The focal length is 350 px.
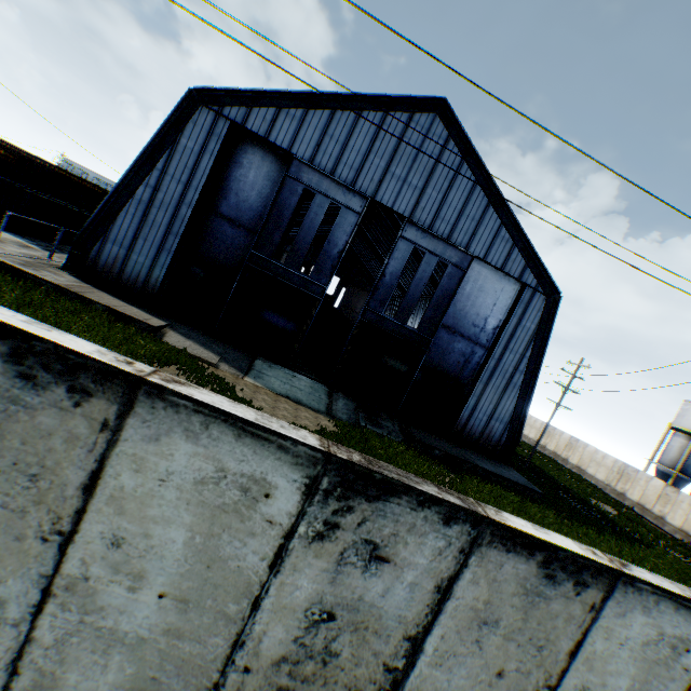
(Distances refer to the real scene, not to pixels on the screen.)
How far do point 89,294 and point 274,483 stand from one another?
57.4 feet

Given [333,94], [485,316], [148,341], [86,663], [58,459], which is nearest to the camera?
[58,459]

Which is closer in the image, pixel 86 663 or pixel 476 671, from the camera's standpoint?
pixel 86 663

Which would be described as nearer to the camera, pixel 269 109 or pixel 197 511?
pixel 197 511

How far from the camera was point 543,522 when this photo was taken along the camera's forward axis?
50.4 ft

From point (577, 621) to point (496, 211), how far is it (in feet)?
69.5

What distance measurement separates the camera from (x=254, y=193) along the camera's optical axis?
1884 cm

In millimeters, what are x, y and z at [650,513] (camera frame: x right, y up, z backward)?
(27257, -15003, -30875)

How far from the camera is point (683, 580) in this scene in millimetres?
17203

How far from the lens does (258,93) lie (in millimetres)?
17578

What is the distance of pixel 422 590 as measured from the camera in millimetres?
2441

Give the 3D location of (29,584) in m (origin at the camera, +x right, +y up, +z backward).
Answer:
(-1.91, -1.45, -2.09)

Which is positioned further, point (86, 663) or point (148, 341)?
point (148, 341)

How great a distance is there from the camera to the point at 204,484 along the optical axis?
2143 mm

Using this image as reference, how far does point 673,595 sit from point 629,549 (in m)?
20.7

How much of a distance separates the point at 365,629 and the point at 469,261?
20323 mm

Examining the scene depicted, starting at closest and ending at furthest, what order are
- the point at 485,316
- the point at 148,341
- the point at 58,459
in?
the point at 58,459, the point at 148,341, the point at 485,316

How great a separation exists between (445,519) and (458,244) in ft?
65.6

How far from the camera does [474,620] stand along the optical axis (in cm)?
253

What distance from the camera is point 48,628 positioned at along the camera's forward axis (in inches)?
84.4

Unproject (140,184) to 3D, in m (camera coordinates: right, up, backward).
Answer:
(-10.40, 8.20, -17.56)

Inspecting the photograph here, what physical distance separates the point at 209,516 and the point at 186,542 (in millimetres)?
224

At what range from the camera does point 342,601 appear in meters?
2.38
